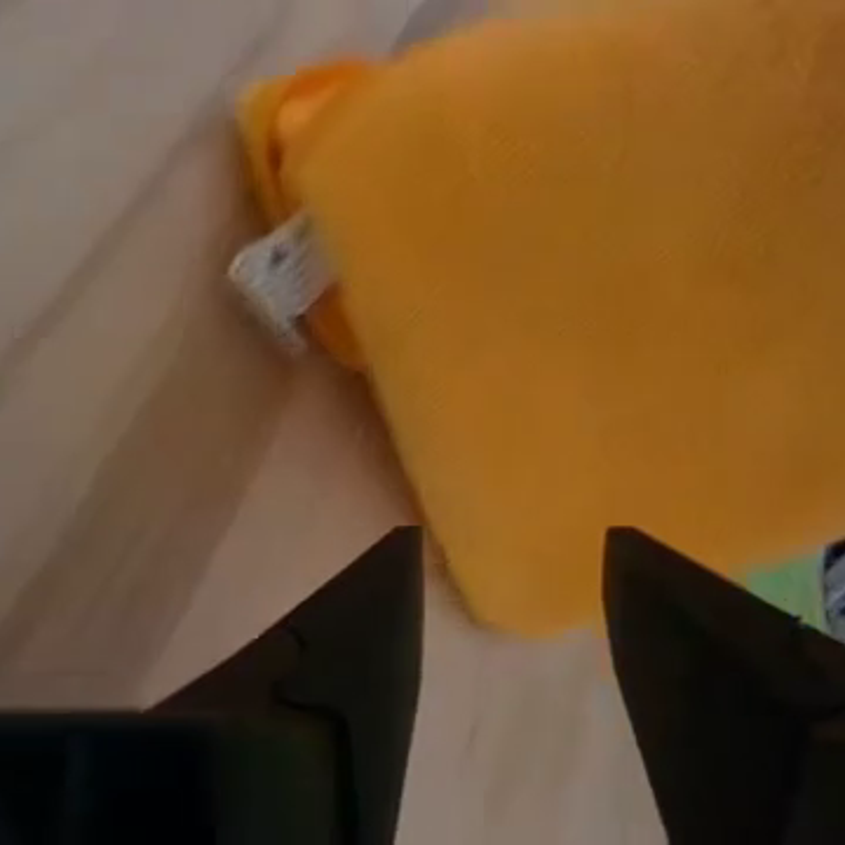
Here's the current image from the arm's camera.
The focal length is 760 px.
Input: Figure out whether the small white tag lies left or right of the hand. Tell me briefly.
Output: Left, no doubt.
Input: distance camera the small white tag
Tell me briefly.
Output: 15.6 cm.
